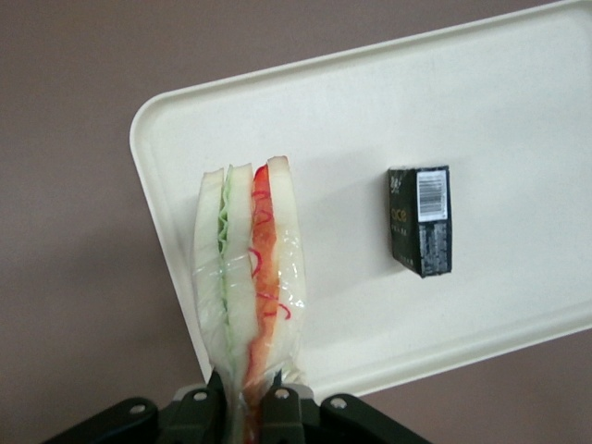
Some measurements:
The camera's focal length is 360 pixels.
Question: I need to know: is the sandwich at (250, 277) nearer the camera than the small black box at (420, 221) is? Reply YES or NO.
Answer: YES

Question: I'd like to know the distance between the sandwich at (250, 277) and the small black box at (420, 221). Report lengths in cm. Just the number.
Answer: 14.6

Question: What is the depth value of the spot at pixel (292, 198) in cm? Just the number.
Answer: 15.7

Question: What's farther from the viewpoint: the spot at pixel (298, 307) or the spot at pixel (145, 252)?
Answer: spot at pixel (145, 252)

